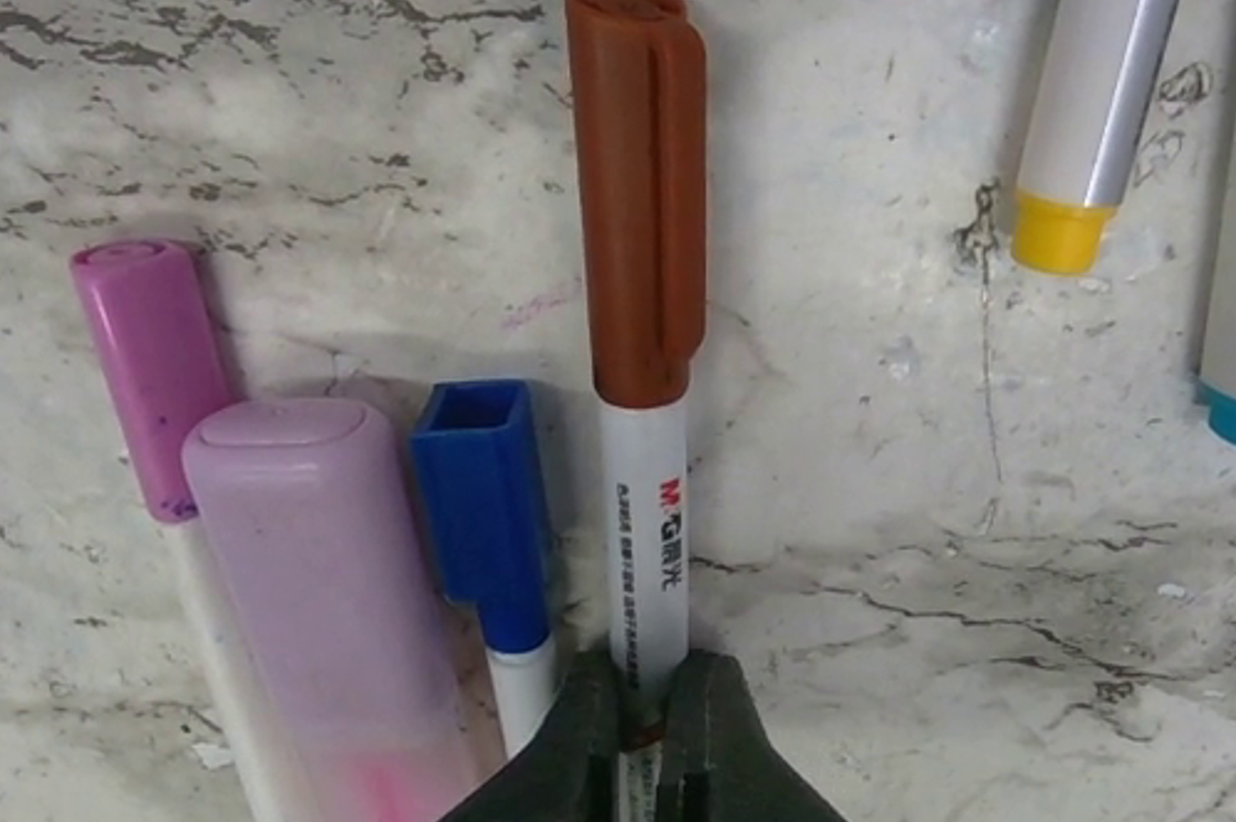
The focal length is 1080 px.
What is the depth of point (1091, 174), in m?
0.10
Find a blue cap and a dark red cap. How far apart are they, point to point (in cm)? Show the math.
Blue cap: pixel (486, 498), depth ≈ 12.1 cm
Dark red cap: pixel (635, 186), depth ≈ 10.3 cm
Offset across the image ≈ 3.4 cm
Depth offset = 12.1 − 10.3 = 1.8 cm
Total distance = √(offset across the image² + depth offset²) = √(3.4² + 1.8²) = 3.8 cm
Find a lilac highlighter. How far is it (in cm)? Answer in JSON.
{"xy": [325, 585], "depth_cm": 12.3}
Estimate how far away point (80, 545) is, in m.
0.14
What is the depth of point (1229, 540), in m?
0.14
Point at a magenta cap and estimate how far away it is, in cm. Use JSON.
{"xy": [147, 362], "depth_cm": 11.6}
